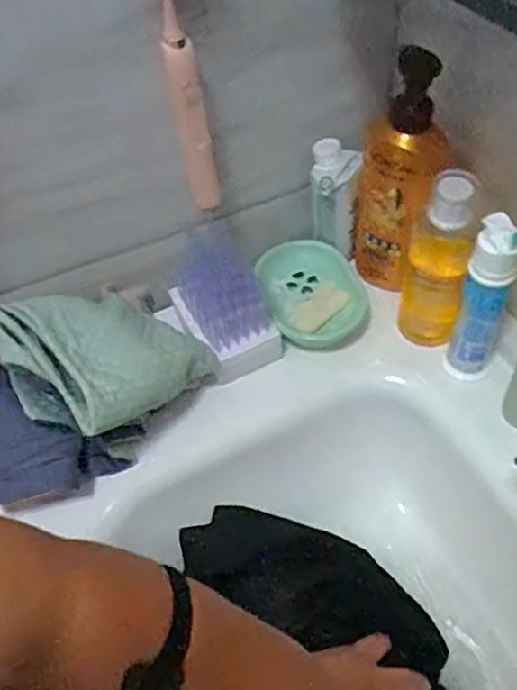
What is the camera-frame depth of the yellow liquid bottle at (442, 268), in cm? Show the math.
Edge pixels: (459, 169), (418, 345)
Physical size parallel to the image plane: about 16.4 cm
Size in the image = sqrt((459 - 418)^2 + (345 - 169)^2) = 181 px
Focal length: about 630 px
Distance = focal length * physical size / size in the image = 630 * 16.4 / 181 = 57.1 cm
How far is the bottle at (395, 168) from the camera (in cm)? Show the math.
Edge pixels: (441, 64), (357, 270)
Physical size parallel to the image plane: about 21.0 cm
Size in the image = sqrt((441 - 357)^2 + (270 - 64)^2) = 222 px
Distance = focal length * physical size / size in the image = 630 * 21.0 / 222 = 59.6 cm
